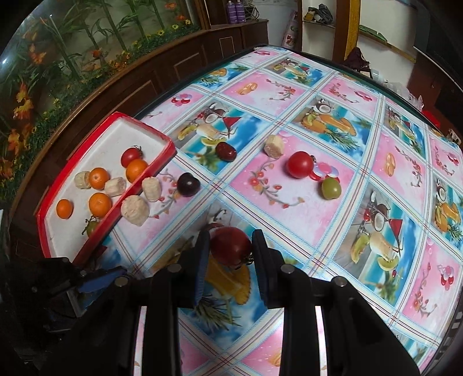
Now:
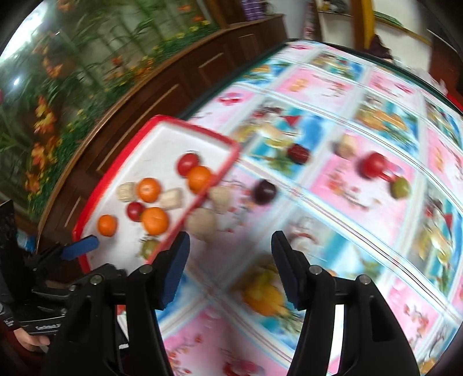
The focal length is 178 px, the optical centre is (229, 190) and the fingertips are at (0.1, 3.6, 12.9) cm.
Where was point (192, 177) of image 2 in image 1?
[130, 168]
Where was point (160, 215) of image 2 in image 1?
[103, 200]
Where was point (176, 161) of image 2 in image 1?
[122, 154]
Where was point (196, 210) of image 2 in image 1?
[130, 197]
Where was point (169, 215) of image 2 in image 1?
[111, 201]
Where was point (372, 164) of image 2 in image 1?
[299, 164]
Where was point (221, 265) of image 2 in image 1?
[146, 247]
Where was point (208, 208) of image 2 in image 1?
[141, 196]
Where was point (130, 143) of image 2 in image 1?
[90, 136]
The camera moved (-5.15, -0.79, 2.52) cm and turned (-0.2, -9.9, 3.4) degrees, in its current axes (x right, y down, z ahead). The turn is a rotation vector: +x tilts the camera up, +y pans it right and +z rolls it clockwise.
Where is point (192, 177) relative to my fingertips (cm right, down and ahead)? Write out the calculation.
In image 1: (130, 168)
Lens distortion: too large to triangulate
Depth by eye ~ 19.9 cm
Right of the camera ~ -4.3 cm
Down from the camera ~ -1.5 cm
Offset = (right, down, depth) - fingertips = (-4.3, -1.5, 19.9) - (0.1, 3.6, 12.9) = (-4.4, -5.1, 7.0) cm
Between the fingers? no
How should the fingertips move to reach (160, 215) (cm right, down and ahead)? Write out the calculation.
In image 1: (103, 200)
Lens distortion: too large to triangulate
Depth by eye ~ 19.4 cm
Right of the camera ~ -8.0 cm
Down from the camera ~ 2.9 cm
Offset = (right, down, depth) - fingertips = (-8.0, 2.9, 19.4) - (0.1, 3.6, 12.9) = (-8.1, -0.7, 6.5) cm
Between the fingers? no
